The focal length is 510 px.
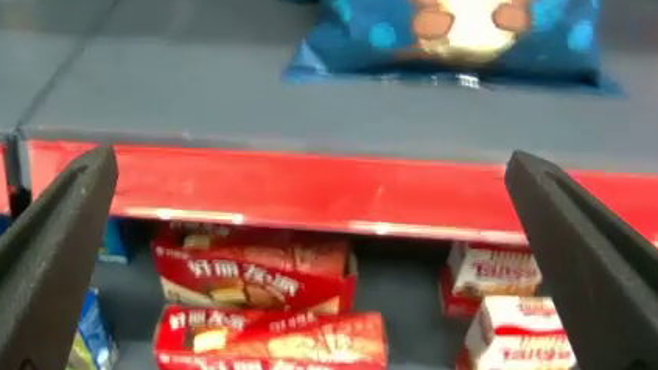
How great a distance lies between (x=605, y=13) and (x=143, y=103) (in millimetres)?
357

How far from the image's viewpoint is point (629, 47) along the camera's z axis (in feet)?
1.229

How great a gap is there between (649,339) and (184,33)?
35.7 cm

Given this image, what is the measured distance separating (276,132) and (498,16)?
0.137m

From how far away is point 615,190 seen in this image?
0.286m

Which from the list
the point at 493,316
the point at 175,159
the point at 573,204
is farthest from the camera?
the point at 493,316

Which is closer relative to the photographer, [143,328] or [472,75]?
[472,75]

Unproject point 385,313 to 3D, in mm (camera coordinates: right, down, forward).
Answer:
(72, 168, 677)

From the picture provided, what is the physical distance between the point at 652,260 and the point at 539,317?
48.4 cm

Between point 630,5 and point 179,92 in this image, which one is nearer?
point 179,92

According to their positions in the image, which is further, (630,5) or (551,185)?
(630,5)

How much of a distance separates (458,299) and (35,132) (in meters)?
0.532

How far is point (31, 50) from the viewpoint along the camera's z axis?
0.349 metres

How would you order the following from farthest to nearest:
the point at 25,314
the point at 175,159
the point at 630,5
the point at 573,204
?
the point at 630,5 > the point at 175,159 > the point at 573,204 > the point at 25,314

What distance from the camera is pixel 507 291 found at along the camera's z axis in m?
0.645

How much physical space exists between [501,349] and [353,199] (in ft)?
1.133

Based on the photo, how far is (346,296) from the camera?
0.608m

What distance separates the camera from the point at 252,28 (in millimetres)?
378

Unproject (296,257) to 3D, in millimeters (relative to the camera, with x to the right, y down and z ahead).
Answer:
(-38, 85, 597)

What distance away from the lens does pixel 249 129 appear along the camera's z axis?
28.6 centimetres

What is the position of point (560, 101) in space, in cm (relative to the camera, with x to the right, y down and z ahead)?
(13.9, -5.0, 32.0)

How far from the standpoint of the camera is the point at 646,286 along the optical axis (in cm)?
8.9

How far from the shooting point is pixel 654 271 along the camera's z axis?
0.091 meters
